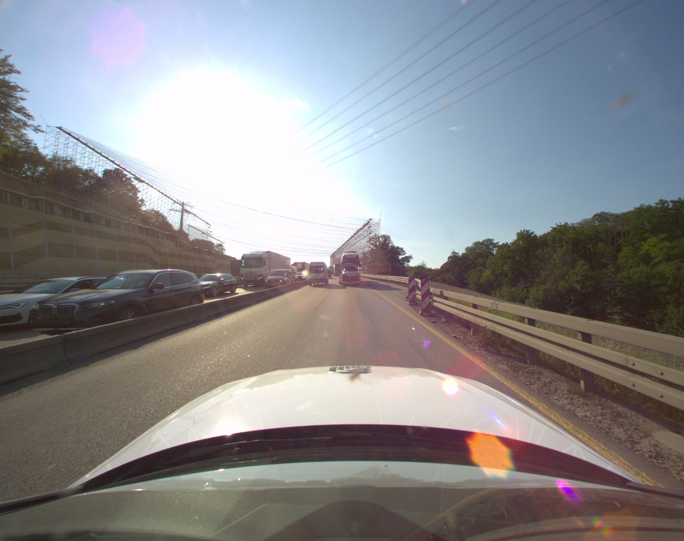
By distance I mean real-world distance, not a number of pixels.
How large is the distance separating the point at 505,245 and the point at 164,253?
10136 centimetres

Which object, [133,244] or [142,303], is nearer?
[142,303]

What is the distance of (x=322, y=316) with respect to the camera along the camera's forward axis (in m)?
8.64

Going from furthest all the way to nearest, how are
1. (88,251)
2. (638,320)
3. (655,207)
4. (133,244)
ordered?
(655,207) → (133,244) → (88,251) → (638,320)

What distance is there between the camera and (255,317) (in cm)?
888

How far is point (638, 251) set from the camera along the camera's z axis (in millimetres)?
72515

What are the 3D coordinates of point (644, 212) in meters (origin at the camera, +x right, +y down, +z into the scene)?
(90.90, -16.99, 78.23)

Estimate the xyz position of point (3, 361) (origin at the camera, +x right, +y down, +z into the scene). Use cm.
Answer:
(-492, 130, 367)

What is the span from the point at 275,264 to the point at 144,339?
26.5 metres

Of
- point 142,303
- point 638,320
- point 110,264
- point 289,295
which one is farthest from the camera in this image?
point 110,264

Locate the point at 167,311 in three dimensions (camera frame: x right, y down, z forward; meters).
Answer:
(-5.68, 1.34, 8.12)

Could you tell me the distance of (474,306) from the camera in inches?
250

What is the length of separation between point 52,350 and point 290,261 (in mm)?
39069

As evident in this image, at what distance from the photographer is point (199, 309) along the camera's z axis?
850 centimetres

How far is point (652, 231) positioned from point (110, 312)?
120864mm

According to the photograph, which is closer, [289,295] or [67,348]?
[67,348]

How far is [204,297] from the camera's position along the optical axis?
10181 mm

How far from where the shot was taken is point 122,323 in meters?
5.52

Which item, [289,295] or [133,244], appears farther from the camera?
[133,244]

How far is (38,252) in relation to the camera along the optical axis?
4285 centimetres

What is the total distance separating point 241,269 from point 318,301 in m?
17.2

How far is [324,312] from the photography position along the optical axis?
386 inches

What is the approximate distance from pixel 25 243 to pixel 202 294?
5577 centimetres
